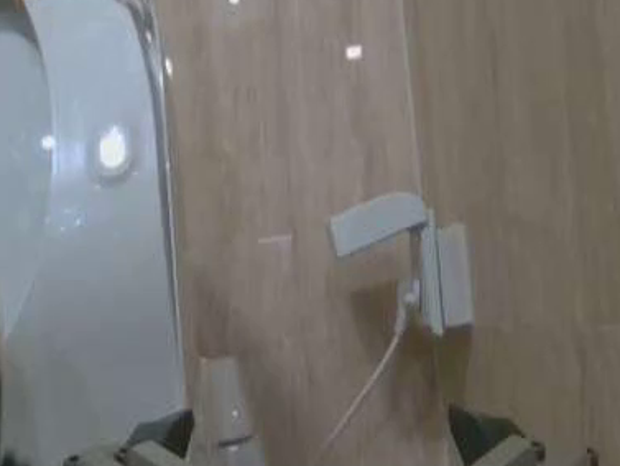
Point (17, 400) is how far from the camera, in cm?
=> The depth is 36.5 cm.
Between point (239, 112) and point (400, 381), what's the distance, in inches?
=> About 14.4 in.
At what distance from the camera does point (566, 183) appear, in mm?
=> About 385 mm from the camera.
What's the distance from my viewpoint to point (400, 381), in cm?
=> About 73.5 cm.
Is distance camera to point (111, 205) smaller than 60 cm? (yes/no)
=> yes
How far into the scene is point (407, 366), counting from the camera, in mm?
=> Point (407, 366) sits about 733 mm away.
